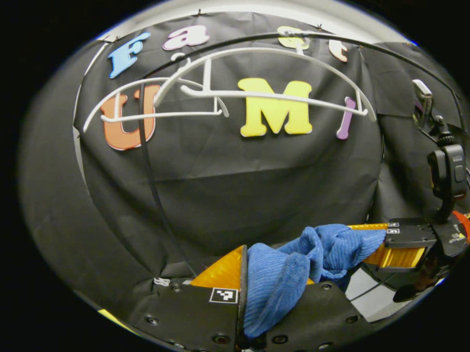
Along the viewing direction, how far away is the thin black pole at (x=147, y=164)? 0.401 metres
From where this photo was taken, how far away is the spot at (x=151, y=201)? 0.643 metres
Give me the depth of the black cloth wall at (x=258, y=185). 0.678 metres
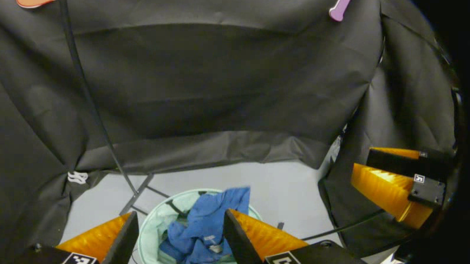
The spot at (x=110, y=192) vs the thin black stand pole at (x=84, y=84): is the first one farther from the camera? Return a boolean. true
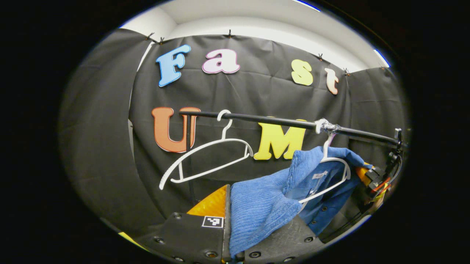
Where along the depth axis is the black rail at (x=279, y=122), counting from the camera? 0.243 metres
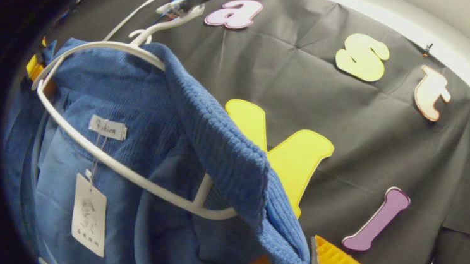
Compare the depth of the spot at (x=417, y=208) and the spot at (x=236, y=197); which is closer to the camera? the spot at (x=236, y=197)
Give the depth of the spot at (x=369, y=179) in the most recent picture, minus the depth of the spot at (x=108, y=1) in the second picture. 0.188 metres
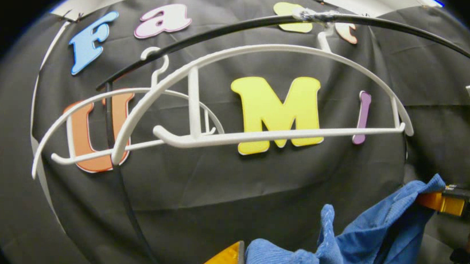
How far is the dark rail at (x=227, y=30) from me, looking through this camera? 0.208 metres
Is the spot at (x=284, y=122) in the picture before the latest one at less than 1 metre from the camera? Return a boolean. true
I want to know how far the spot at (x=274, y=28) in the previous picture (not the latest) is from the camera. 0.675 metres
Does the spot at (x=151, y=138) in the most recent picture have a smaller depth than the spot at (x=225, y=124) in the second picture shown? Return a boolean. true
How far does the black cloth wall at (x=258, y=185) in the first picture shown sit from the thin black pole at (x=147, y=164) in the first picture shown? 0.461 metres
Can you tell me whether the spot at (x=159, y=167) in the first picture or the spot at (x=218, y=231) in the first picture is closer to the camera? the spot at (x=159, y=167) in the first picture
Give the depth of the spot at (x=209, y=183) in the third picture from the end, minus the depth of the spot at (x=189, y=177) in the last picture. 0.101 metres
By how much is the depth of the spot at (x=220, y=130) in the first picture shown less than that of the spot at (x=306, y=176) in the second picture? 0.582 metres
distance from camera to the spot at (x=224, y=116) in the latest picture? 0.582 metres
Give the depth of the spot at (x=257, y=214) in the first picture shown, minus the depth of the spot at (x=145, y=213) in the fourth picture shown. 0.561 metres
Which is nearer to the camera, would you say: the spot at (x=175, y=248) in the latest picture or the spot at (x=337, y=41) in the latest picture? the spot at (x=175, y=248) in the latest picture
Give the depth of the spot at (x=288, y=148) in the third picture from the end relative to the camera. 0.647 metres
